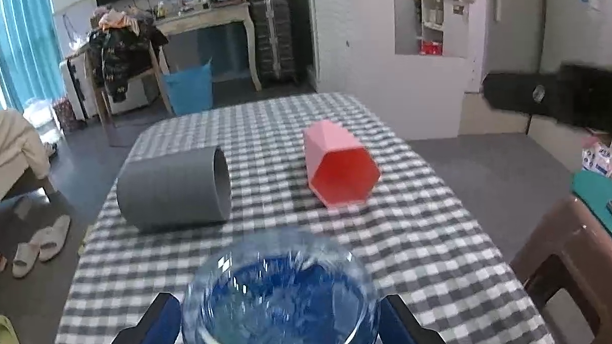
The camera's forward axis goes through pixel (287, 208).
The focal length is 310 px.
1. Give the grey cup's coordinates in the camera frame, in centimeters, with axes x right, y down, z forward.
(-8.1, -2.4, 25.7)
2. so where's the blue plastic jar relative to the camera? x, y, z please, in centimeters, axes x right, y down, z forward.
(0.1, 3.3, 9.5)
